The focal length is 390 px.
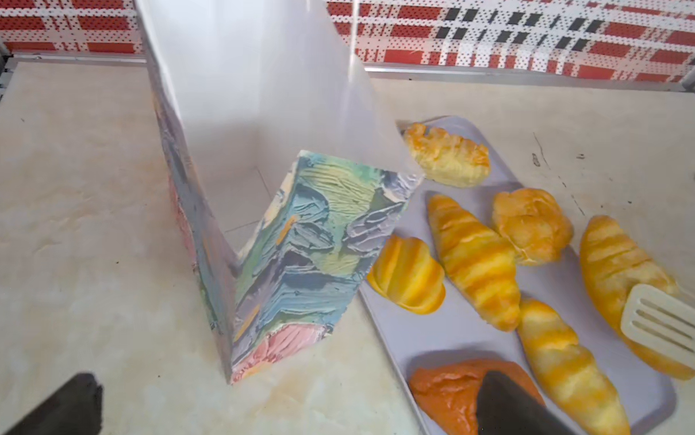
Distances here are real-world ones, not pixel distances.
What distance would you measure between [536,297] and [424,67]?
0.373 meters

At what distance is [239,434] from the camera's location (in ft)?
1.145

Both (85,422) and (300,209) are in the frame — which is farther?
(300,209)

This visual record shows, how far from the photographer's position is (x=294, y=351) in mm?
388

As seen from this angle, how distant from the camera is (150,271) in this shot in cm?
38.8

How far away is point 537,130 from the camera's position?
629 millimetres

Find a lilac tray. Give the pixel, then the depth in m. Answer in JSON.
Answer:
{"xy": [438, 339], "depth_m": 0.434}

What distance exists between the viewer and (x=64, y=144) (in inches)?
16.74

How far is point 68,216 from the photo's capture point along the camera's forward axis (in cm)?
38.9

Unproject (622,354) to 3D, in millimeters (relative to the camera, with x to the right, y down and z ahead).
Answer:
(285, 132, 479)

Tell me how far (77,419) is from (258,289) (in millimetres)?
137

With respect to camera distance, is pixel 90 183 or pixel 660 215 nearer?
pixel 90 183

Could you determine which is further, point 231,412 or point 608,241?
point 608,241

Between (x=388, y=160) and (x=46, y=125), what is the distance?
1.549 feet

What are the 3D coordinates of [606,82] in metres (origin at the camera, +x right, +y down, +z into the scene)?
(0.455, -0.231, 0.754)

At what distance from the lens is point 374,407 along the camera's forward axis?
0.390 meters

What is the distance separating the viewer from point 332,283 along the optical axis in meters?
0.281

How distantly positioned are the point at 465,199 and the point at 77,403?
49.3 centimetres
